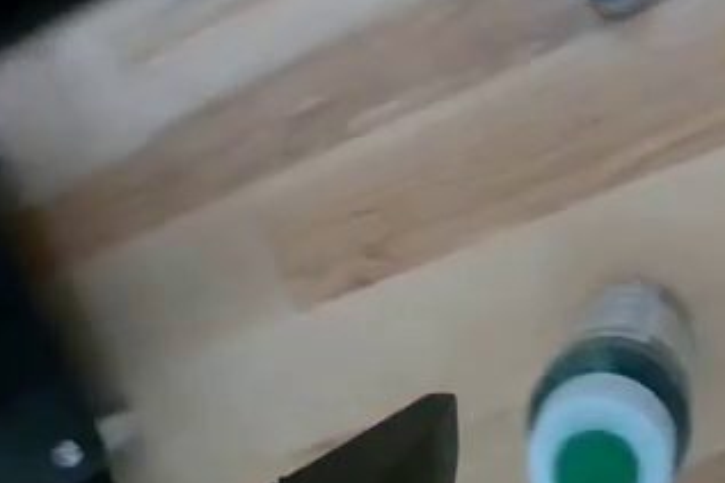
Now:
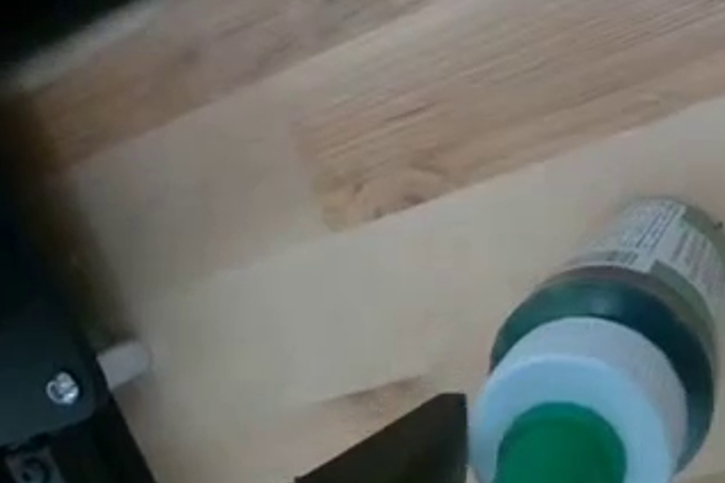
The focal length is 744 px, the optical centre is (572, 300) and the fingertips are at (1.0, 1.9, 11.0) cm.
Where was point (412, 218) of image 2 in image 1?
[366, 296]
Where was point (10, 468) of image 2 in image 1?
out of view
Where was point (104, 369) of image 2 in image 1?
[102, 435]
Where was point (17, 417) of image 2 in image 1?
[22, 481]
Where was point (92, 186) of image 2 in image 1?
[93, 281]
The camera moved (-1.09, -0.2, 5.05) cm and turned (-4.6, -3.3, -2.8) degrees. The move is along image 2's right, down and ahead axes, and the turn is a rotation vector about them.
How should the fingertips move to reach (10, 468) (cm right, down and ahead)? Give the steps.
In image 1: out of view, so can't triangulate
Depth ≈ 24.2 cm
Right of the camera ≈ -18.6 cm
Down from the camera ≈ 5.5 cm
From the fingertips = (right, down, depth) − fingertips = (-18.6, 5.5, 24.2) − (1.0, 1.9, 11.0) = (-19.6, 3.6, 13.2) cm
If I closed now, would that point be between the fingertips? no
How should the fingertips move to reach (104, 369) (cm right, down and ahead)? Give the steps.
In image 1: (102, 435)
Lens distortion: small
Corrected for the turn = (102, 435) rotated by (4.6, 3.3, 2.8) degrees = (160, 350)
Shift in x = 160 − 104 = 56 px
Pixels from centre = 160 − 572 = -412 px
Depth = (focal length × move right − pixels from centre × move ahead) ÷ shift = (744 × (-1.09) − (-412) × 5.05) ÷ 56 = (-810.96 − (-2080.6)) ÷ 56 = 1269.64 ÷ 56 = 22.7 cm
Right of the camera ≈ -14.5 cm
Down from the camera ≈ 2.1 cm
From the fingertips = (right, down, depth) − fingertips = (-14.5, 2.1, 22.7) − (1.0, 1.9, 11.0) = (-15.5, 0.2, 11.7) cm
If I closed now, would that point be between the fingertips? no
